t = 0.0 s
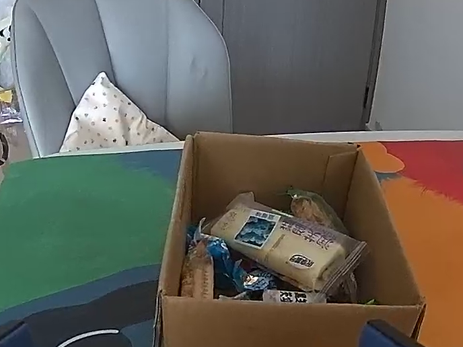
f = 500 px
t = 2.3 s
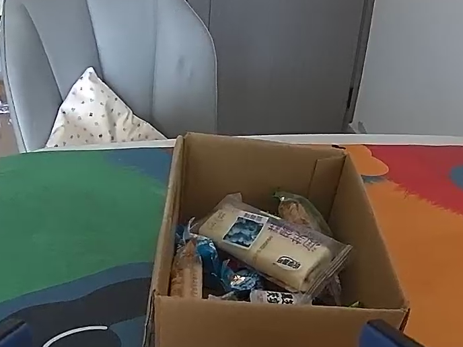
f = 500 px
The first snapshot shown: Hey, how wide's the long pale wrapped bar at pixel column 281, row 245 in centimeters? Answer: 4.5 cm
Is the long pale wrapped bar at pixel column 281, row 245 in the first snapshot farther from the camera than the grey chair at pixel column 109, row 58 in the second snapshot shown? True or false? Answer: false
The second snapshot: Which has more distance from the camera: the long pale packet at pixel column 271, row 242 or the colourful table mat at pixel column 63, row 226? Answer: the colourful table mat
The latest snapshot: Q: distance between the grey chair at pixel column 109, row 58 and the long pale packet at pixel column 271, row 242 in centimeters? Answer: 72.4 cm
